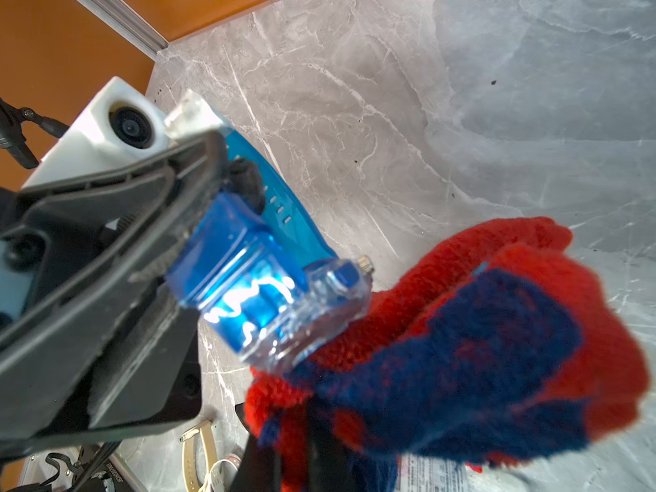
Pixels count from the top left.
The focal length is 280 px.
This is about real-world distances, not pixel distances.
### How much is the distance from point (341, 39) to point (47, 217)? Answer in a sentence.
Going straight from point (341, 39) to point (47, 217) covers 15.1 inches.

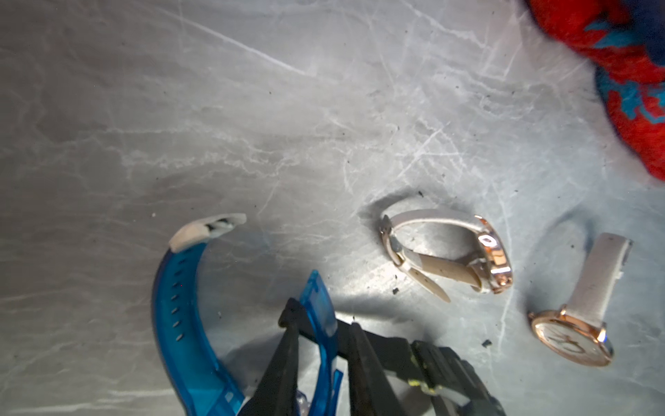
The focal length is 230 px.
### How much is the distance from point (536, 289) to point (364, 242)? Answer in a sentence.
Going straight from point (536, 289) to point (364, 242) covers 4.4 inches.

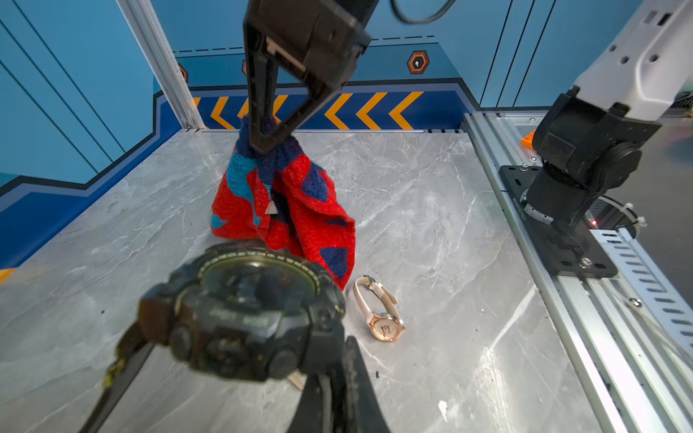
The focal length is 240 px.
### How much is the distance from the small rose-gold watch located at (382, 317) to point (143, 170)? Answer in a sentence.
Going straight from the small rose-gold watch located at (382, 317) to point (143, 170) covers 22.3 inches.

